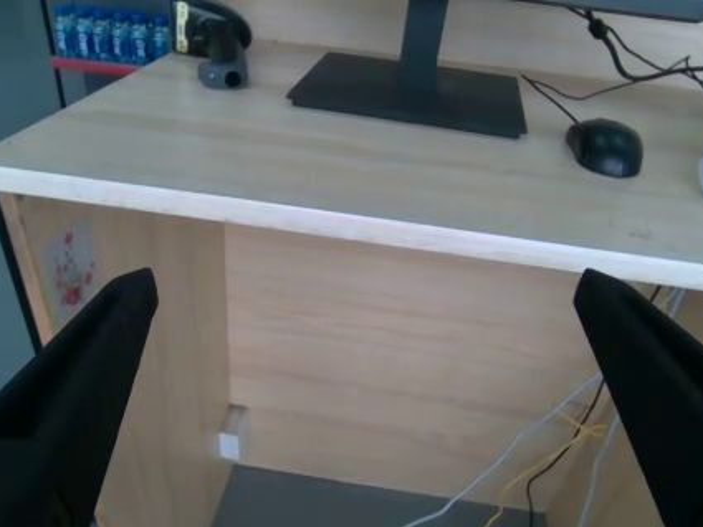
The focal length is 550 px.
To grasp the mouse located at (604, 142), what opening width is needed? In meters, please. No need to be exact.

0.06

